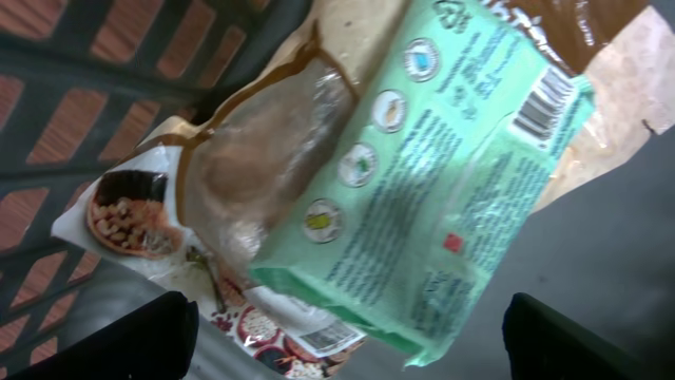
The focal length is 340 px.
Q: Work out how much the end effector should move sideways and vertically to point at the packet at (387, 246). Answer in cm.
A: 1.6 centimeters to the right; 1.1 centimeters up.
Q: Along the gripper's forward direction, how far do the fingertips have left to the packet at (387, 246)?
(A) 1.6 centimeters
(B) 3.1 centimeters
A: A
